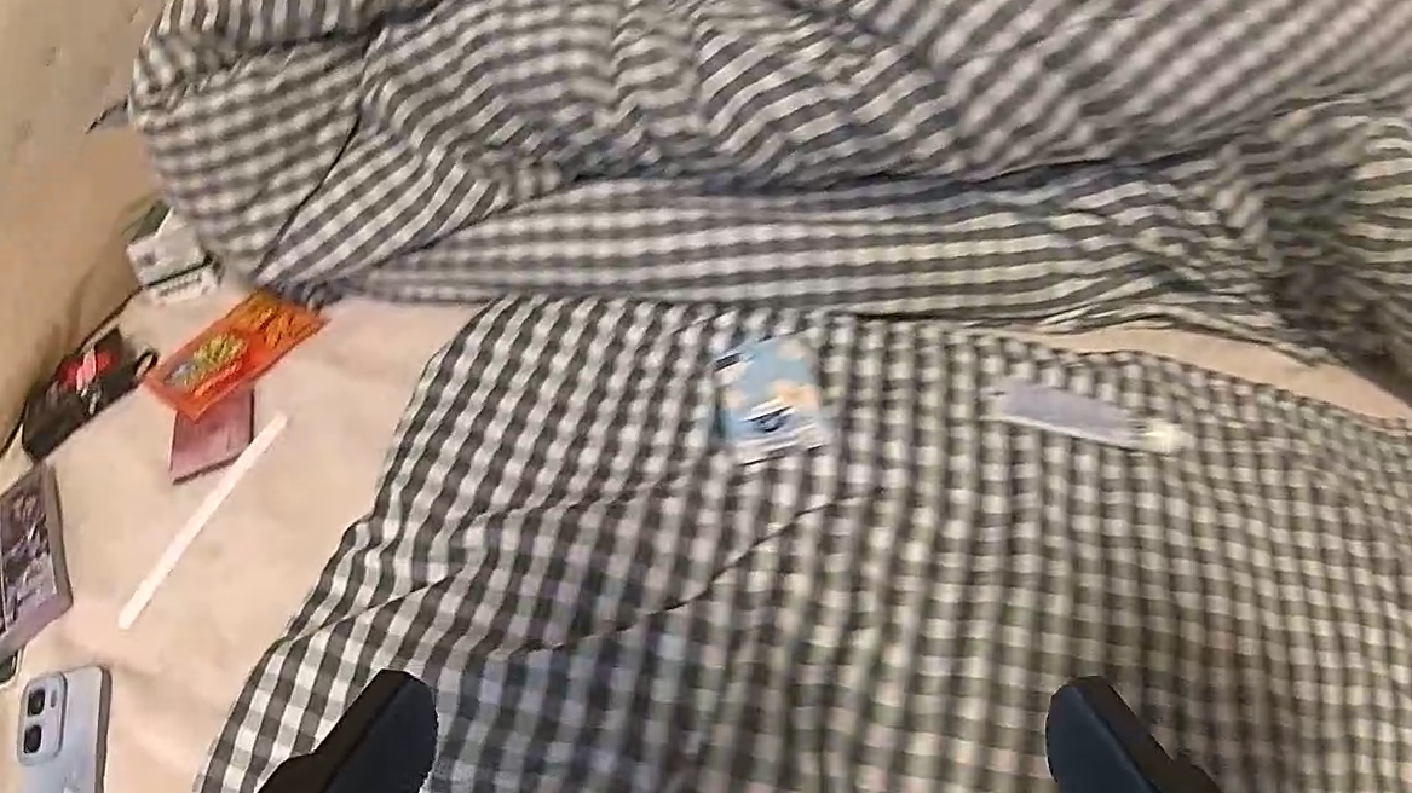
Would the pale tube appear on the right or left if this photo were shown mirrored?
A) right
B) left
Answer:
B
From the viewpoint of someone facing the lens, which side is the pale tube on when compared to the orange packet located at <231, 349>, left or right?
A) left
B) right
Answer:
A
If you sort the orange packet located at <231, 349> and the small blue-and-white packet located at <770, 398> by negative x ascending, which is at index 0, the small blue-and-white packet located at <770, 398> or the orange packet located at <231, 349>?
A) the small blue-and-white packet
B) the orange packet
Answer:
A
